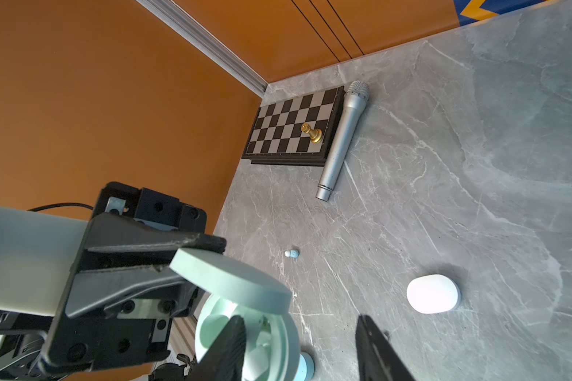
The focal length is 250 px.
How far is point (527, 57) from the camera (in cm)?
33.8
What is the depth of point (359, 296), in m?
0.389
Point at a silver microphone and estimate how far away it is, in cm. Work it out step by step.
Position in the image: (357, 91)
Endpoints: (317, 197), (362, 81)
Size in the image = sqrt((362 - 317)^2 + (197 - 81)^2) = 124 px
Real size: about 23.0 cm
Distance from the camera = focal length * real size / size in the image = 250 * 23.0 / 124 = 46.4 cm
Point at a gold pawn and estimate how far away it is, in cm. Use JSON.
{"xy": [313, 132], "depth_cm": 49.9}
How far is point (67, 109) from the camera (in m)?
0.560
